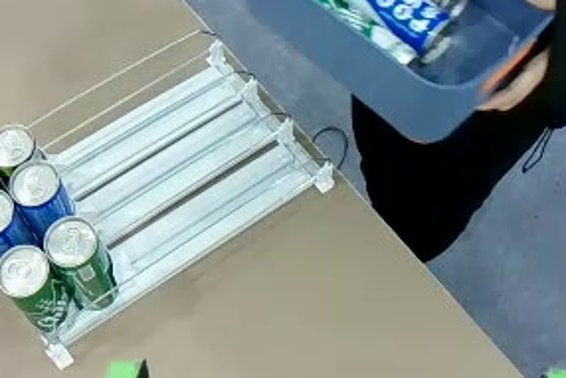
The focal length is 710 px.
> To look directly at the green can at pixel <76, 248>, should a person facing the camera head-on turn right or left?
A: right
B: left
A
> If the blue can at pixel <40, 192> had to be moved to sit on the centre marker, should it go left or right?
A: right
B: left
A
